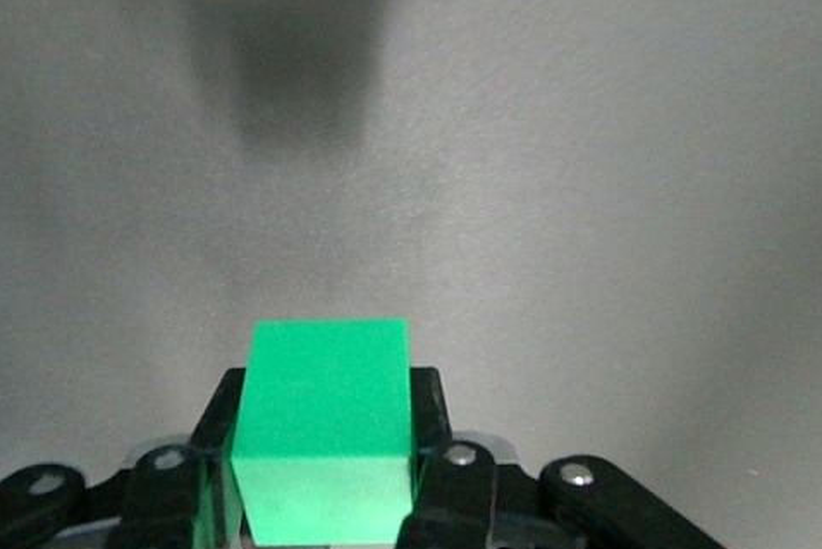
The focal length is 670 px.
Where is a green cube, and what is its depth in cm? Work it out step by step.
Pixel: (322, 446)
Edge pixels: (322, 322), (322, 544)
Size in pixels = 544 - 322 = 222 px
True size: about 4.6 cm
Depth = focal length * true size / size in pixels = 670 * 4.6 / 222 = 13.9 cm
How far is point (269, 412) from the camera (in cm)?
13.3
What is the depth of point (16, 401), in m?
0.27
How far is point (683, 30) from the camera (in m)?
0.18
